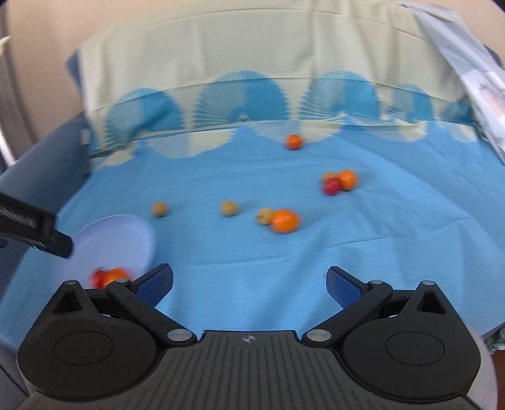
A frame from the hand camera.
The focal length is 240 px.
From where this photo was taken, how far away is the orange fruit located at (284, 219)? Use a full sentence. Seen from the camera, the orange fruit located at (284, 219) lies at a depth of 0.333 m.
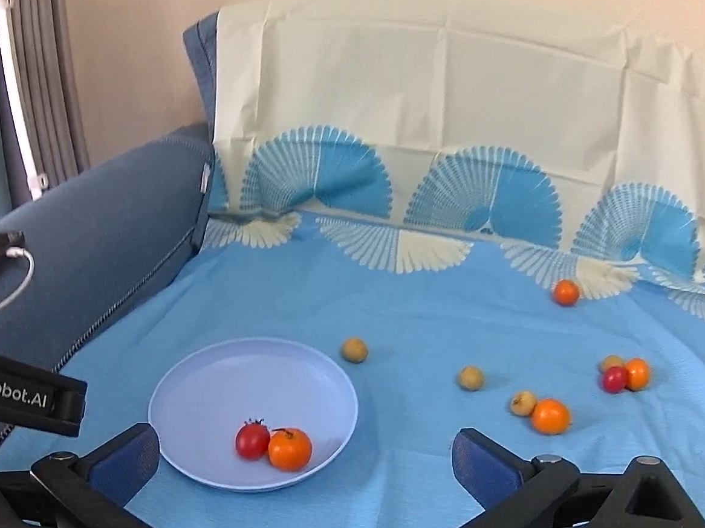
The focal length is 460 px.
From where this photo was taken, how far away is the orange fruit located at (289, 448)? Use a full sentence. Seen from the camera, the orange fruit located at (289, 448) lies at a depth of 0.365 m.
